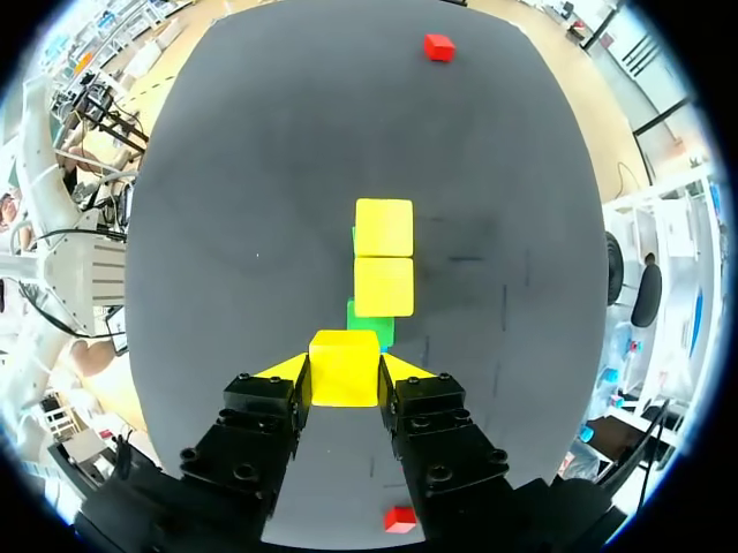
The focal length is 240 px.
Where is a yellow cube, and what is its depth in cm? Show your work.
Position in the image: (383, 219)
Edge pixels: (355, 227), (412, 227)
Span in pixels = 412 - 355 = 57 px
Real span: about 2.9 cm
Distance = focal length * real span / span in pixels = 240 * 2.9 / 57 = 12.2 cm
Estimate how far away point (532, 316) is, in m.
0.202
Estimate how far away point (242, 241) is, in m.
0.218
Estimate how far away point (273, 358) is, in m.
0.212
